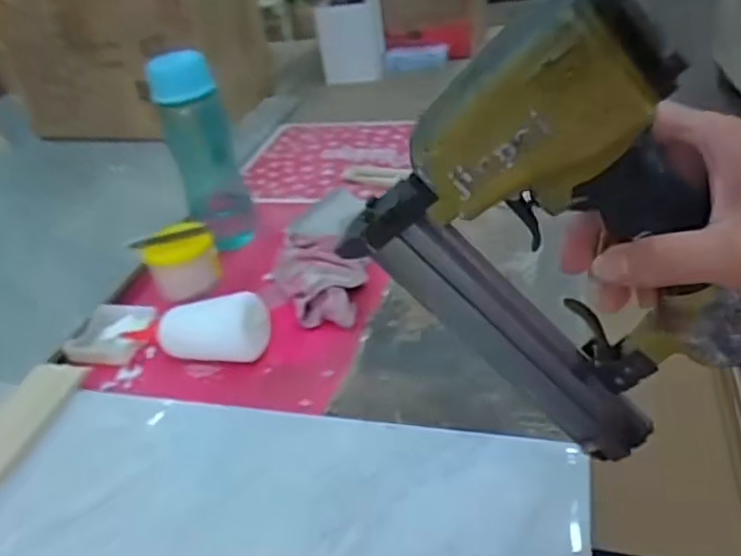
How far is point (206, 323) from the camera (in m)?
0.60
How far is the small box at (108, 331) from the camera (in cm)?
67.8
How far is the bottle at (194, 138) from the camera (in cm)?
76.9
